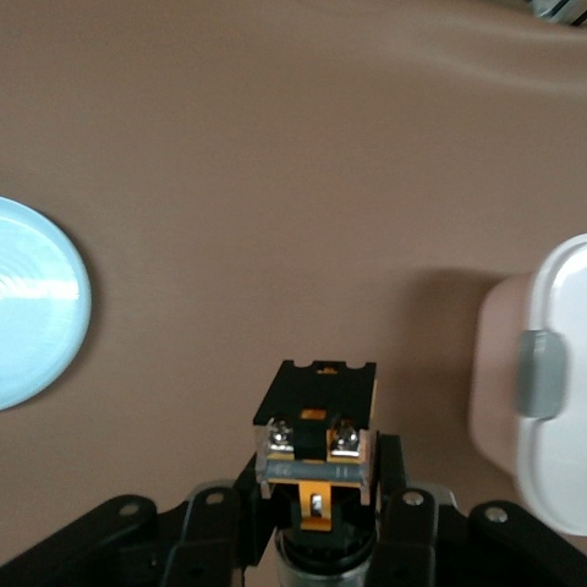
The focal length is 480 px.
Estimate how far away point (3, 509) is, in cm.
40.0
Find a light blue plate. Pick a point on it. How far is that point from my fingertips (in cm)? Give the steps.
Where the fingertips would meet: at (329, 478), depth ≈ 16.4 cm
Light blue plate: at (28, 296), depth ≈ 40.7 cm
Ahead = object depth − fingertip depth = 40.7 − 16.4 = 24.3 cm
Right of the fingertips ≈ -27.7 cm
Down from the fingertips ≈ -6.4 cm
Straight-line distance = √(ahead² + right² + down²) = √(24.3² + (-27.7)² + (-6.4)²) = 37.4 cm
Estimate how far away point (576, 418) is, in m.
0.36
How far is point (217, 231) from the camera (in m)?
0.45
